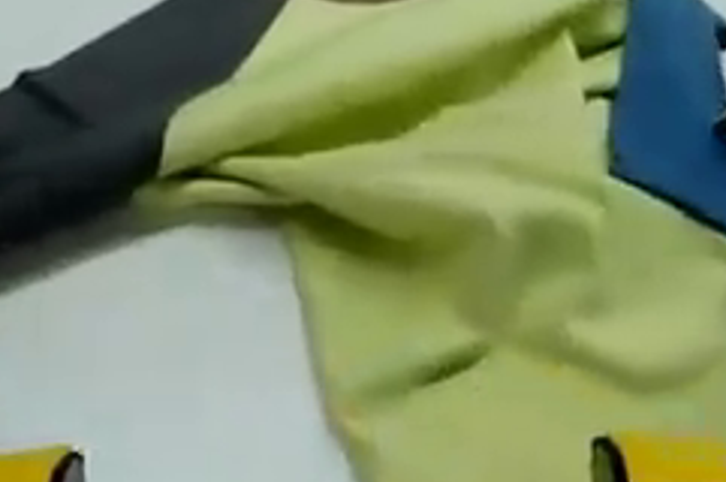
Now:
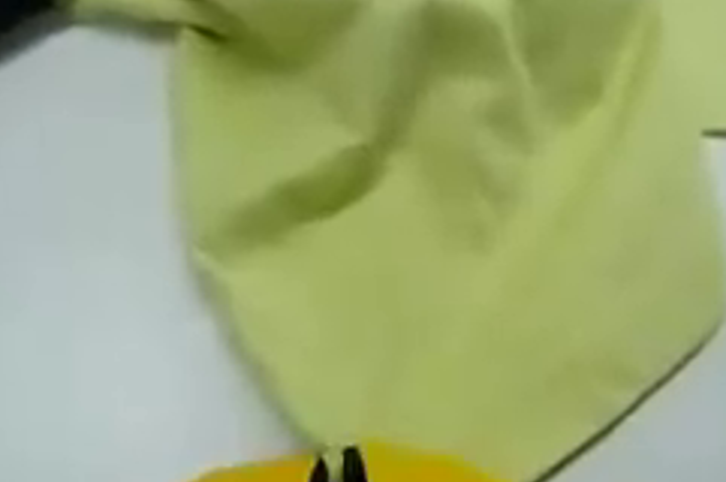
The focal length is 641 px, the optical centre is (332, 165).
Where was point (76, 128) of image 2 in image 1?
[153, 345]
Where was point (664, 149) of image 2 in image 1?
[698, 380]
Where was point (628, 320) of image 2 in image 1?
out of view
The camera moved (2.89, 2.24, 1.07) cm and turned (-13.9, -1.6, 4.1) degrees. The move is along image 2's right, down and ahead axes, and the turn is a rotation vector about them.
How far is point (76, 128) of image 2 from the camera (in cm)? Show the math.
Match in image 1: (153, 345)
Lens distortion: too large to triangulate
Depth ≈ 17.4 cm
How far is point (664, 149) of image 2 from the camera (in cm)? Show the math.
Match in image 1: (698, 380)
Lens distortion: too large to triangulate
Depth ≈ 17.2 cm
